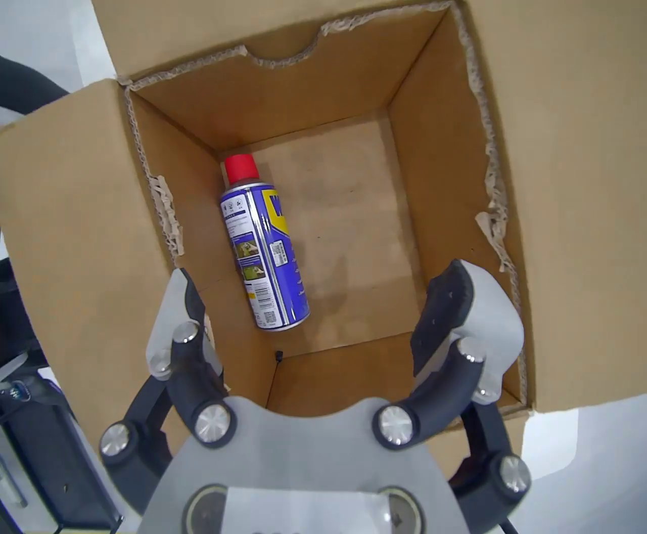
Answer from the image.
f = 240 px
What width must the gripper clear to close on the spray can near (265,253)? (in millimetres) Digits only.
61
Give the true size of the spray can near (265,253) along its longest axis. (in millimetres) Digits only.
192
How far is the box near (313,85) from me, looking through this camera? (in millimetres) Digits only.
203
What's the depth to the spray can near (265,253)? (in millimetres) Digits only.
249
